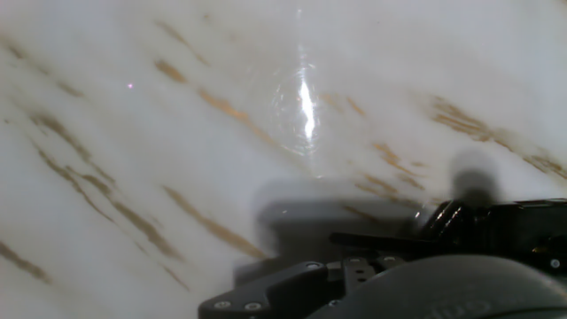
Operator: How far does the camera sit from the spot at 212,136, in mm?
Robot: Around 230 mm
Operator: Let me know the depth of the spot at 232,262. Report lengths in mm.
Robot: Around 230 mm
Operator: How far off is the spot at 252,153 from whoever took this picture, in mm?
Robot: Around 230 mm
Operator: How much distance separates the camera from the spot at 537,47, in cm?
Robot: Around 23.0 cm
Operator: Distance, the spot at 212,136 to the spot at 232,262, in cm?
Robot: Around 7.4 cm
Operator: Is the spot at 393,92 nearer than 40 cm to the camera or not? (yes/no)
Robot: Yes
